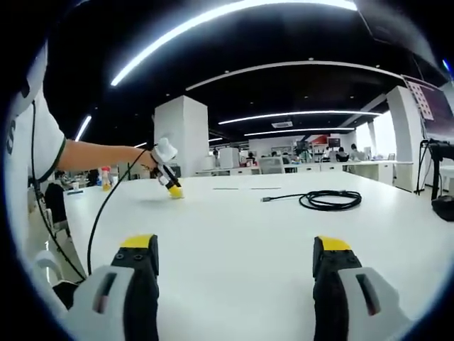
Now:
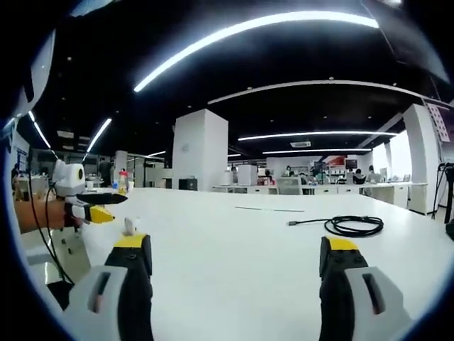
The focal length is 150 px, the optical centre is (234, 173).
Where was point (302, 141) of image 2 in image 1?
[284, 121]
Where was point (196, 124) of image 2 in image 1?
[175, 112]
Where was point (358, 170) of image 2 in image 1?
[341, 148]
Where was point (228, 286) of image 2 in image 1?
[192, 258]
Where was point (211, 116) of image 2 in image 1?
[189, 103]
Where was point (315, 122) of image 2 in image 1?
[296, 103]
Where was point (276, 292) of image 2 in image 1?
[237, 263]
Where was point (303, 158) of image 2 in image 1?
[286, 138]
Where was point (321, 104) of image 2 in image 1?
[301, 85]
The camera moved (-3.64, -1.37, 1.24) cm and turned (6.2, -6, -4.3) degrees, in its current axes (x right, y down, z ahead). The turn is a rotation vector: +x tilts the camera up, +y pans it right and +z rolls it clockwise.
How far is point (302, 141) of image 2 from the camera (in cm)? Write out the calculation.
Match in image 1: (284, 121)
Lens distortion: too large to triangulate
Depth by eye: about 529.3 cm
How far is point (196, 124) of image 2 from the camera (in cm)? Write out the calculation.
Match in image 1: (175, 112)
Lens distortion: too large to triangulate
Depth by eye: about 362.6 cm
